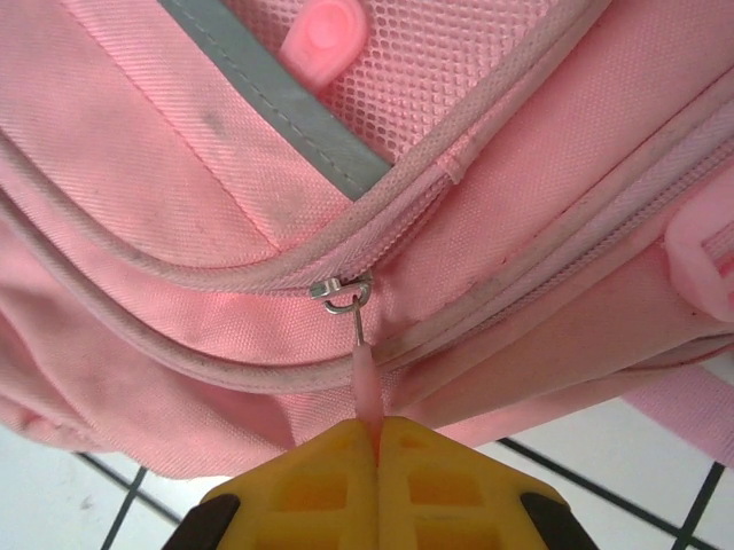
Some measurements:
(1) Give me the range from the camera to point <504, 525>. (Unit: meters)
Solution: 0.057
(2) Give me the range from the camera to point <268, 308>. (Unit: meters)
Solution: 0.115
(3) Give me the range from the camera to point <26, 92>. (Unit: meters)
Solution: 0.118
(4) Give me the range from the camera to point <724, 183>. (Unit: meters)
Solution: 0.097
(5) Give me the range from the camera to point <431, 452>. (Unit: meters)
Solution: 0.074
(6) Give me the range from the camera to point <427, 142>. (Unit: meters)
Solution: 0.091
